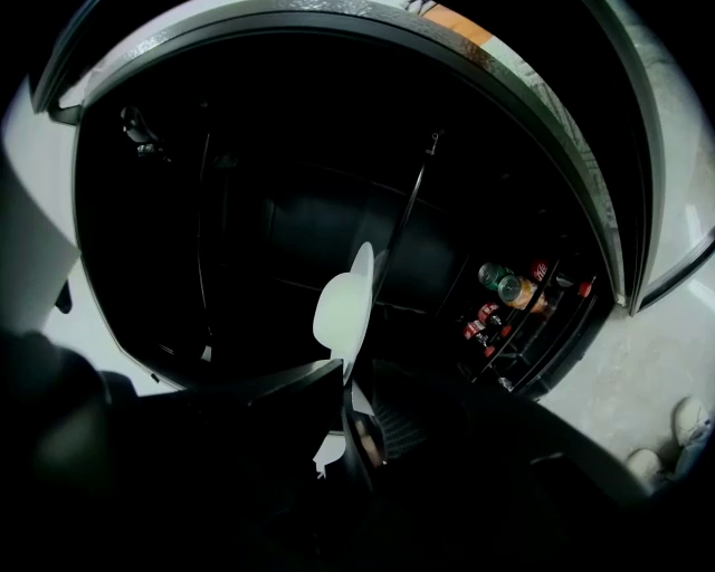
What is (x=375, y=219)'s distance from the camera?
353 millimetres

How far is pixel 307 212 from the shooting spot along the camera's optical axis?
0.341 metres

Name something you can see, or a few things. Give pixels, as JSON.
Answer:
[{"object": "plate", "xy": [341, 304]}]

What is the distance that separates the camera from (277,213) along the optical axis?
0.337 meters

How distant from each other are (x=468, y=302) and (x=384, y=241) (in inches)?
11.18

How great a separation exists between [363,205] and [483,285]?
0.343 m

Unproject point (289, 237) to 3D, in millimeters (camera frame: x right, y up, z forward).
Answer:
(-154, 101, 360)

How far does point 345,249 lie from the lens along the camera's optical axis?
379 mm

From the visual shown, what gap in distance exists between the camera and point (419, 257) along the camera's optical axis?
396mm

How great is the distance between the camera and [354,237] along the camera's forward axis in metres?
0.368

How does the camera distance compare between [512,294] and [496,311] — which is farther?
[496,311]

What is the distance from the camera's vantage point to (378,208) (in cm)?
34.2

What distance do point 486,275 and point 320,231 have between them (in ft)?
1.277

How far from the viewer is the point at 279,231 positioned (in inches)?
13.94

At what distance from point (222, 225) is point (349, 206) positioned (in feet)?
0.961

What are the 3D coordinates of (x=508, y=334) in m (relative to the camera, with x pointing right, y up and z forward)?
(0.349, -0.122, 0.305)
